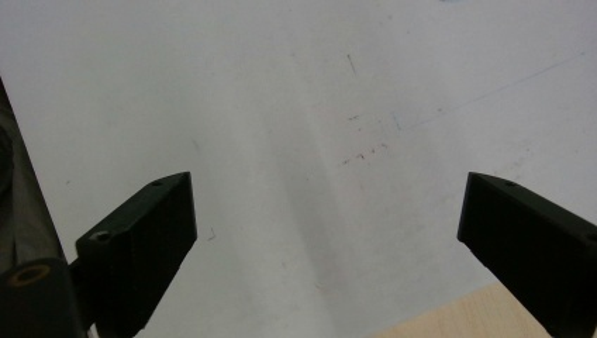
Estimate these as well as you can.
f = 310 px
- Is the camera more than 300 millimeters away from the spot at (386, 183)? Reply YES or NO.
- NO
- What is the distance between the spot at (554, 35) and the spot at (99, 16), measured point to point, in millimetres? A rough figure will do.
- 327 millimeters
- The spot at (535, 102) and the spot at (135, 89): distance, in millimetres? A rough figure will do.
- 283 millimeters
